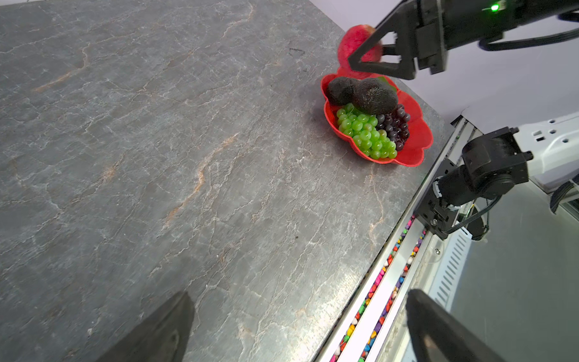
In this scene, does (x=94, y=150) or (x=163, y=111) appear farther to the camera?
(x=163, y=111)

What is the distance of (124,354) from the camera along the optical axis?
6.4 cm

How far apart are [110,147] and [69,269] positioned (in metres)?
0.152

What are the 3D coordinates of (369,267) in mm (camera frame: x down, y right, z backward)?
(125, 123, -331)

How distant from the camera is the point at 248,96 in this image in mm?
422

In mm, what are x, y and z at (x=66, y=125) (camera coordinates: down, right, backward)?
(-72, -310, -307)

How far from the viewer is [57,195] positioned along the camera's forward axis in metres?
0.266

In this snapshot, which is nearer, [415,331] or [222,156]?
[415,331]

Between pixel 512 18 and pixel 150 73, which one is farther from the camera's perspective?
pixel 150 73

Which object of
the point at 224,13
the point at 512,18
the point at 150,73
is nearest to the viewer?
the point at 512,18

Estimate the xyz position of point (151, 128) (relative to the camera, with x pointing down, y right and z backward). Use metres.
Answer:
(-0.075, -0.213, -0.339)

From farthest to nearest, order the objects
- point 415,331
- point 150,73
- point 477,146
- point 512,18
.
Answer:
point 150,73
point 477,146
point 512,18
point 415,331

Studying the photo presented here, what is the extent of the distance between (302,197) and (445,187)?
28.8cm

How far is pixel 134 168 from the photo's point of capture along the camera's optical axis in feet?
0.999

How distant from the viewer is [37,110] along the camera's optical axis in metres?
0.306

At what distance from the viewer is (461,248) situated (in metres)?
0.396

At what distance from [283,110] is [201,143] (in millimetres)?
170

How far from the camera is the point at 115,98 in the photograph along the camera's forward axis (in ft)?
1.133

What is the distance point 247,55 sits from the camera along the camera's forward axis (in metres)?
0.479

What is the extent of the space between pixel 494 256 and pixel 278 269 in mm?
427

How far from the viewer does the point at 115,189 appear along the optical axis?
0.938 feet

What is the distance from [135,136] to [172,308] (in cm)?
32.2

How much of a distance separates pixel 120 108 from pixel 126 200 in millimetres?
150
